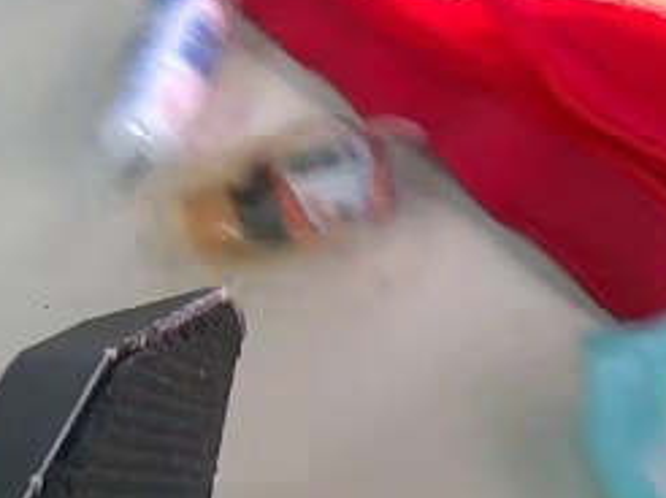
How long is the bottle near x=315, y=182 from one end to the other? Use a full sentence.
In the real world, the longest dimension of the bottle near x=315, y=182 is about 7.0 centimeters.

